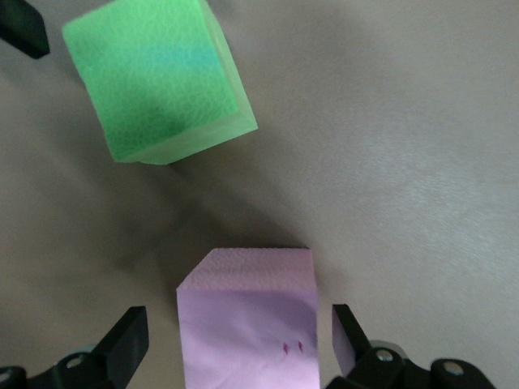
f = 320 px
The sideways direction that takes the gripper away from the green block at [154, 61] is right.
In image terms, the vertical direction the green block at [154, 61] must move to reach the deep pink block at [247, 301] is down.
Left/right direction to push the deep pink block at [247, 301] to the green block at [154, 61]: left.
